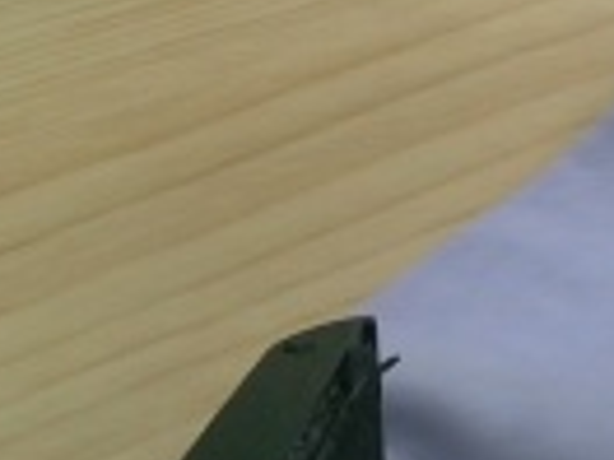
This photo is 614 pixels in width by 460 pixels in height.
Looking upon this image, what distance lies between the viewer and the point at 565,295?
15.5 cm

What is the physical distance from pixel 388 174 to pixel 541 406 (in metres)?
0.053

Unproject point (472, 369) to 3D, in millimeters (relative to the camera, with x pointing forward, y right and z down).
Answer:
(148, 24, 21)

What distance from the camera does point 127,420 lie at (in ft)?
0.515

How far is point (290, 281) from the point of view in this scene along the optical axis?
0.167 m

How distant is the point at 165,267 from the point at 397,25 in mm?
64

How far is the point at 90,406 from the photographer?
6.26 inches

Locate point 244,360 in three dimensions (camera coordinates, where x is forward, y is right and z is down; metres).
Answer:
(0.160, -0.009, 0.020)

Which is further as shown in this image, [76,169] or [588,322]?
[76,169]

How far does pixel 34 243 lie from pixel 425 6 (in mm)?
82

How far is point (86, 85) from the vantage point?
19.4 cm

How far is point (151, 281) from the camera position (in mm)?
170

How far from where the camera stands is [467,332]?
5.99 inches

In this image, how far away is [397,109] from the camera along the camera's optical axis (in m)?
0.184

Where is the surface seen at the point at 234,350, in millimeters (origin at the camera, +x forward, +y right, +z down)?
(161, -10, 19)

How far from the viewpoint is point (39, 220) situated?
7.05 inches

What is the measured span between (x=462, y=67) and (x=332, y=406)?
0.114 meters

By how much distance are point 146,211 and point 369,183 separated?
3.7cm

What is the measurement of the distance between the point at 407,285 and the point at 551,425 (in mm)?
35
